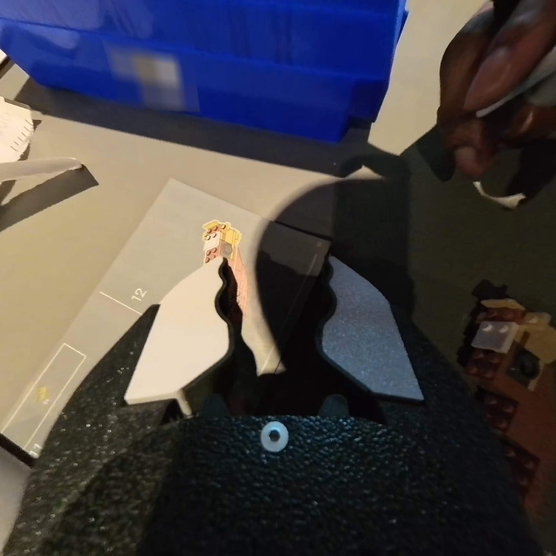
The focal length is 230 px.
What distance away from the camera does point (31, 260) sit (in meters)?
0.16

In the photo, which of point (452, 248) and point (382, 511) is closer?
point (382, 511)

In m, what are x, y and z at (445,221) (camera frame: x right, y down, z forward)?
(0.112, -0.038, 0.156)

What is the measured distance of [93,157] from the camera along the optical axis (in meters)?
0.18

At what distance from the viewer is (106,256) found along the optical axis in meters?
0.16

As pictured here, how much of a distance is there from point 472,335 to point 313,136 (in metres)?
0.17

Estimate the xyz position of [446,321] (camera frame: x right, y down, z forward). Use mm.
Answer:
(101, 26, 140)

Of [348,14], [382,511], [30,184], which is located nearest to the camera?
[382,511]

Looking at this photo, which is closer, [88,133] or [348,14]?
[348,14]

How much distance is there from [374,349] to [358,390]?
1.5 centimetres

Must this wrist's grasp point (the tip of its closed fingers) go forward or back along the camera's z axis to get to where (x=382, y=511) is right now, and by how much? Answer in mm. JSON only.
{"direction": "back", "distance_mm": 103}

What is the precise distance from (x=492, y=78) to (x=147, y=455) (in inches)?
5.78

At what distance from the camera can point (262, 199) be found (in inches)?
6.58

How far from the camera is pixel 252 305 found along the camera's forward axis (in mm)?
144

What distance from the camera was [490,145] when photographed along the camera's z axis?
110mm

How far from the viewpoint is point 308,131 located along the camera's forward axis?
0.17 metres

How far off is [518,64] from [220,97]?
6.17 inches

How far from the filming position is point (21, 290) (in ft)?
0.51

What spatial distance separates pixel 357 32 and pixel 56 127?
236 mm

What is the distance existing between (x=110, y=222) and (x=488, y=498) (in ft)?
0.71

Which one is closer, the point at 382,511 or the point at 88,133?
the point at 382,511

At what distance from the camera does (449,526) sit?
0.126ft

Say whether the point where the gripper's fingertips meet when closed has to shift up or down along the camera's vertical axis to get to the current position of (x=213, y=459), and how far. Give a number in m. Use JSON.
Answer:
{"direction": "down", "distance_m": 0.046}

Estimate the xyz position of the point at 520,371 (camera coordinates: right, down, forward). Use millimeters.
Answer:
(115, 44, 111)

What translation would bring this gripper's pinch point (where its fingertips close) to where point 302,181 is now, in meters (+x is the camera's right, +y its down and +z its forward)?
(0.019, -0.059, 0.026)

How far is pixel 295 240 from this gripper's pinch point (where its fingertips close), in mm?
22

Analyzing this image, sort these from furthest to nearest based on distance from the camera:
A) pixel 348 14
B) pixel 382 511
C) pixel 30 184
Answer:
pixel 30 184 > pixel 348 14 > pixel 382 511
